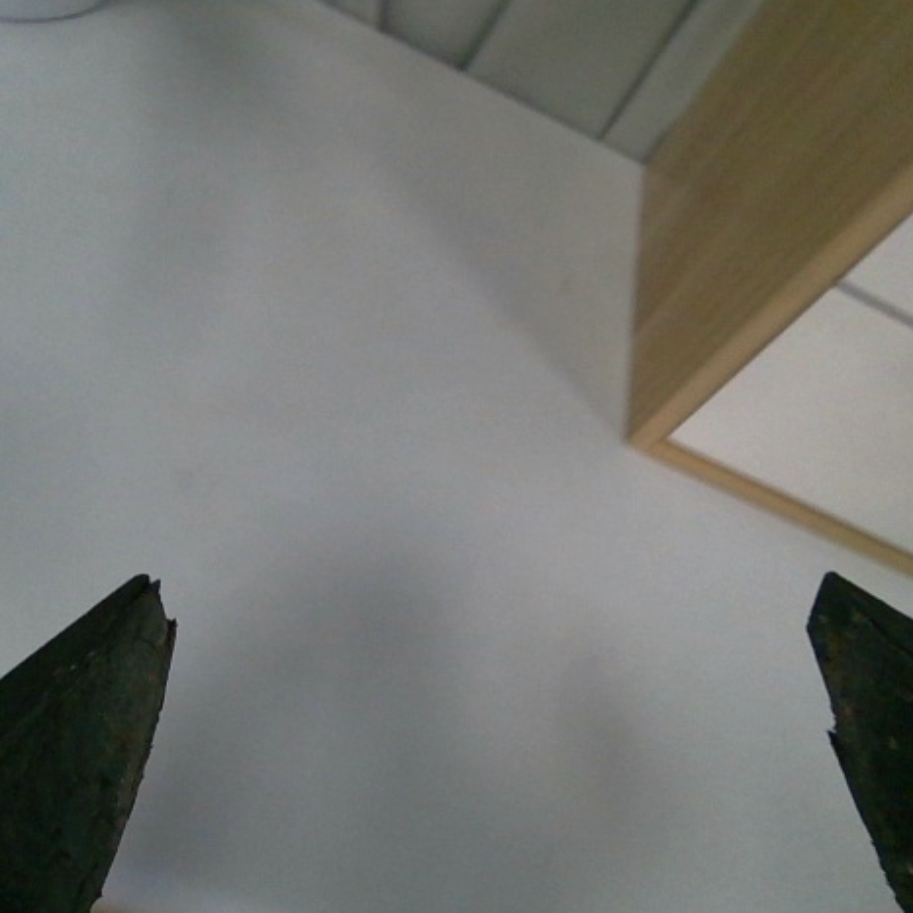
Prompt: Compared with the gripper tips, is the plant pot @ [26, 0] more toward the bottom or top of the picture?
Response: Top.

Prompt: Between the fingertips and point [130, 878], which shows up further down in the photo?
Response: Point [130, 878].

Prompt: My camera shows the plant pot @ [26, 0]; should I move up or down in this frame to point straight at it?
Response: Up.

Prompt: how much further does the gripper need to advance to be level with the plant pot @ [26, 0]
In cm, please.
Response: 36.1 cm.

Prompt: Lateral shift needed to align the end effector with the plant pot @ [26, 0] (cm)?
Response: 19.6 cm to the left.

